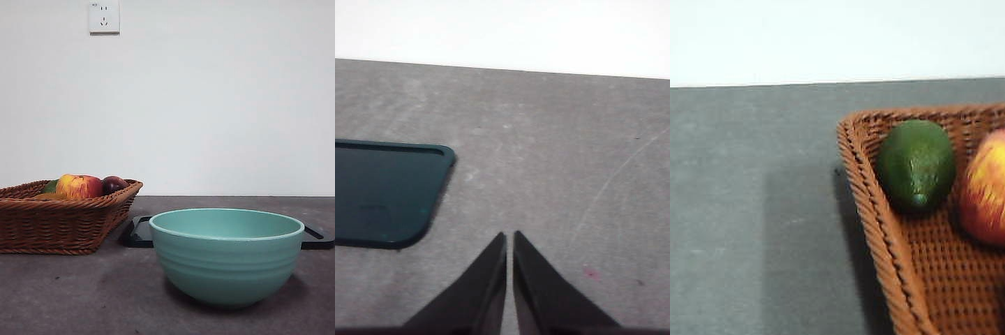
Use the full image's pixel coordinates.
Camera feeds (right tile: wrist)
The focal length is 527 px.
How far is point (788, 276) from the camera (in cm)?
34.5
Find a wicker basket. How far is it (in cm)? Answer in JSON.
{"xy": [919, 312], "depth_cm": 22.4}
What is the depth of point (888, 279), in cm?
24.6
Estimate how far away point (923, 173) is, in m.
0.355
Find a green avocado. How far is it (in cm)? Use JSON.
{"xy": [916, 165], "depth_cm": 35.7}
